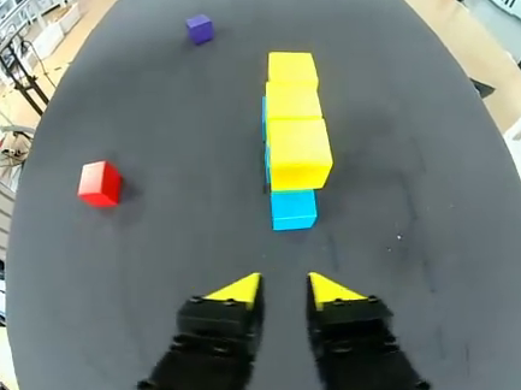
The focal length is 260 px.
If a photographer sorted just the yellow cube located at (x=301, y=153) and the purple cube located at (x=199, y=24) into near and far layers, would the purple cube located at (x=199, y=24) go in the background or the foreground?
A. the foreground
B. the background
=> B
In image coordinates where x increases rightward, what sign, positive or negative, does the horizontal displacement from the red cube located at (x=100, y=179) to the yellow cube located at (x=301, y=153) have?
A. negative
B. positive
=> B
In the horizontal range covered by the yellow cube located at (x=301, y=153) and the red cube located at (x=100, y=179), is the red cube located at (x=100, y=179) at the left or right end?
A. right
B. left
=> B
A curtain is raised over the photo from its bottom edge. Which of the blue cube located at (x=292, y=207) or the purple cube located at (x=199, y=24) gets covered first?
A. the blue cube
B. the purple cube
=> A
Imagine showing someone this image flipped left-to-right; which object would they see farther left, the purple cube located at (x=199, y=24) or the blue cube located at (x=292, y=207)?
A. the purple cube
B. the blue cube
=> B
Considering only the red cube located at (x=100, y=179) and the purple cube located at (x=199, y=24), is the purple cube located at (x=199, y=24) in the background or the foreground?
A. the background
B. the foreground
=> A
